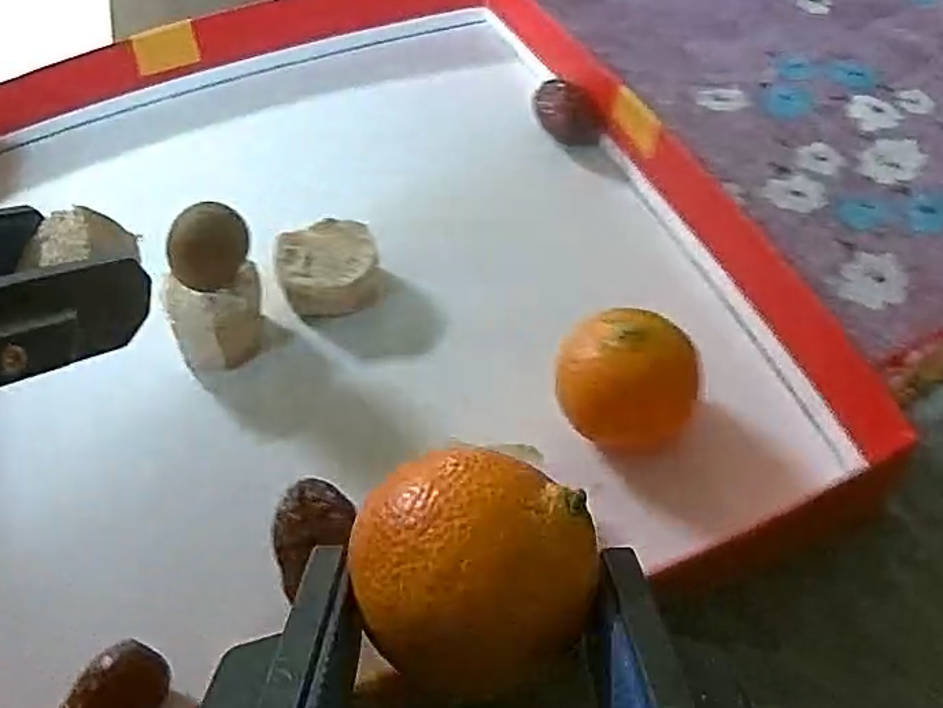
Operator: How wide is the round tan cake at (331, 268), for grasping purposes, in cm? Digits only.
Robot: 2.8
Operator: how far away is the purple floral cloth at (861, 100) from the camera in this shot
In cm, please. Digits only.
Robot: 29.7
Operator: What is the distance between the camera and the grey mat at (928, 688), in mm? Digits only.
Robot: 160
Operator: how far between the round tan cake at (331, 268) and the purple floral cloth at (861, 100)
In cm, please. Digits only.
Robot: 22.1
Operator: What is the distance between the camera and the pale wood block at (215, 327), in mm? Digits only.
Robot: 208
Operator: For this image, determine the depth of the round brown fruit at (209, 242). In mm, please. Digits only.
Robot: 198
